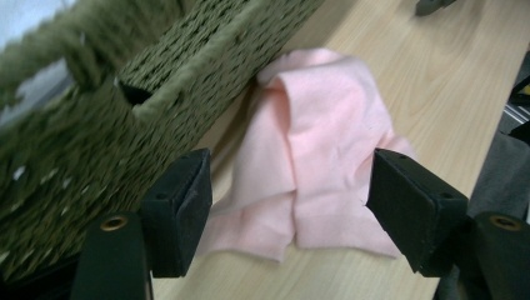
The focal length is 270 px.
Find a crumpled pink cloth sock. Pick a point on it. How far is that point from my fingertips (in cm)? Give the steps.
Where the fingertips would meet: at (288, 168), depth ≈ 11.4 cm
Crumpled pink cloth sock: at (319, 155), depth ≈ 18.3 cm
Ahead = object depth - fingertip depth = 18.3 - 11.4 = 6.9 cm
Right of the fingertips ≈ 2.7 cm
Down from the fingertips ≈ -0.4 cm
Straight-line distance = √(ahead² + right² + down²) = √(6.9² + 2.7² + (-0.4)²) = 7.4 cm
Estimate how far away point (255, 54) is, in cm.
16.0
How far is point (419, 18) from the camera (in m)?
0.252
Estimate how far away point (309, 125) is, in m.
0.183
